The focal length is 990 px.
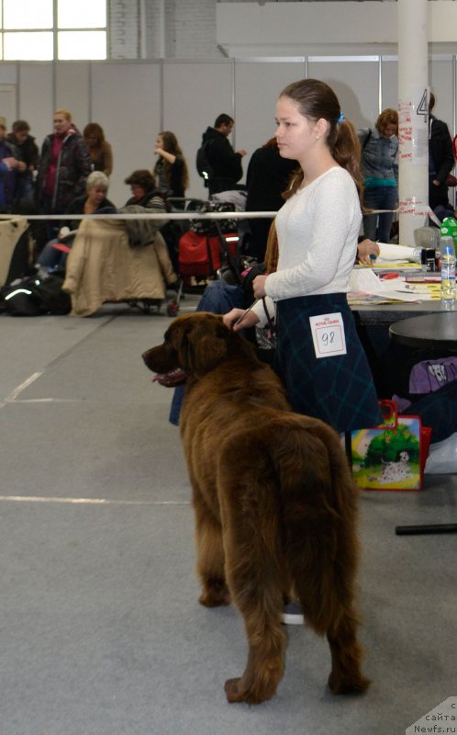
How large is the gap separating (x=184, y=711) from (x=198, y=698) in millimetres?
64

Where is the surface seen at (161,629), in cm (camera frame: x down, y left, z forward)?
(70, 18, 265)

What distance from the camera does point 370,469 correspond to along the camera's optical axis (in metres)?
3.84

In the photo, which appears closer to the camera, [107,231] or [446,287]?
[446,287]

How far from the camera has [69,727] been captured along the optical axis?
217cm

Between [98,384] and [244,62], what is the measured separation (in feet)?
28.3

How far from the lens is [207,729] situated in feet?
7.02

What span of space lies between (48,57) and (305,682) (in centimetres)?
1471

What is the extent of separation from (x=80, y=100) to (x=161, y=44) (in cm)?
218

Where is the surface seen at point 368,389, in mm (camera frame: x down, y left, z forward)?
(61, -395, 2793)

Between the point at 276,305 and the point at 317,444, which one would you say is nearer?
the point at 317,444

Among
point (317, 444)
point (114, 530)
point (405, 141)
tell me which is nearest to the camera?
point (317, 444)

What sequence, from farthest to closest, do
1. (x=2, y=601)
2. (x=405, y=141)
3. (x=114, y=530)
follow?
(x=405, y=141), (x=114, y=530), (x=2, y=601)

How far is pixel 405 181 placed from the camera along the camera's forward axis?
8.02m

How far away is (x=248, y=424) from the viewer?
217 cm

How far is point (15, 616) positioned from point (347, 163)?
155 cm

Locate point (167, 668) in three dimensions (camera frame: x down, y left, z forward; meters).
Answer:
(0.74, 0.15, 2.43)

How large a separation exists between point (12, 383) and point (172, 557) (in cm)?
300

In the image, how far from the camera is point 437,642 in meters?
2.52

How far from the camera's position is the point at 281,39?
44.5 feet

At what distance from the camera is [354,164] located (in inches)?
107

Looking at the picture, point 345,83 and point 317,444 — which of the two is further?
point 345,83

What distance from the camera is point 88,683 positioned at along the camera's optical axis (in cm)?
236
